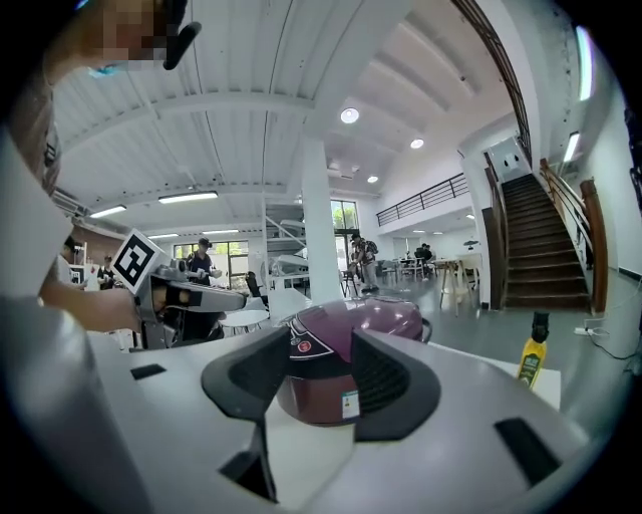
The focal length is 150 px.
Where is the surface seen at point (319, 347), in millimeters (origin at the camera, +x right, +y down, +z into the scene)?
(-1, 139, 205)

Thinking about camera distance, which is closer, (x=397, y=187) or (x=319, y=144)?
(x=319, y=144)

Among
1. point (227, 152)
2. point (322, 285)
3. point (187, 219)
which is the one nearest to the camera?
point (322, 285)

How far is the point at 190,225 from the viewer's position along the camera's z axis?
12.613 feet

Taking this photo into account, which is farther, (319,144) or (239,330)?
(239,330)

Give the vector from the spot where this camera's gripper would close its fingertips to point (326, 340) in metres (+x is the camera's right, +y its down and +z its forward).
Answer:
(0.016, 0.081, 0.110)

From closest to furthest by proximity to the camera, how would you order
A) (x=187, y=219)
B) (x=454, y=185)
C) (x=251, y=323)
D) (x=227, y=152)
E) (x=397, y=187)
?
(x=251, y=323) < (x=227, y=152) < (x=187, y=219) < (x=454, y=185) < (x=397, y=187)

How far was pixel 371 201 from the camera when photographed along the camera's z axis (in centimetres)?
813.3

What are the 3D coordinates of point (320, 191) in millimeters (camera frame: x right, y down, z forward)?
(0, -690, 1583)

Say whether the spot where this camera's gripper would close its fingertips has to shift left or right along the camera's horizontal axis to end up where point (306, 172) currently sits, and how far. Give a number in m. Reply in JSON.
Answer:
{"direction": "left", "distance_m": 0.150}

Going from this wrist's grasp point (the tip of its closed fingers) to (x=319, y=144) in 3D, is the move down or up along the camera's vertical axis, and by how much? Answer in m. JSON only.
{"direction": "up", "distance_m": 1.413}

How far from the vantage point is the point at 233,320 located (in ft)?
4.175

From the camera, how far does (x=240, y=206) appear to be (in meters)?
3.782

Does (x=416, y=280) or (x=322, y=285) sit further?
(x=416, y=280)

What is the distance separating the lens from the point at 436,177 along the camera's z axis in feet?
16.156

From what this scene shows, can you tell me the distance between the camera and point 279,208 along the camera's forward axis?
5.885 feet

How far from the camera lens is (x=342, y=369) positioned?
0.182m

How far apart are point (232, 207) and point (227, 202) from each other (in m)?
0.329

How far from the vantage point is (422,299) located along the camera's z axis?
2.540m

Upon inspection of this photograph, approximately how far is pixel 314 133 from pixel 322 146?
0.197 meters

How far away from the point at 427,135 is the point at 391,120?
192.3cm

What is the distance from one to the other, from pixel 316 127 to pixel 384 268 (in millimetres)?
4983

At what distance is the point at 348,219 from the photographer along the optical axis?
796.8 centimetres

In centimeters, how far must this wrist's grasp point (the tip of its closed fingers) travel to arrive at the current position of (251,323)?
139.1

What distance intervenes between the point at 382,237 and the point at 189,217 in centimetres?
863.2

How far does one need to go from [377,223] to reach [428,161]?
158.68 inches

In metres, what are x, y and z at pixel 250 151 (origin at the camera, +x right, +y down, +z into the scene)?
(-1.080, -1.593, 1.950)
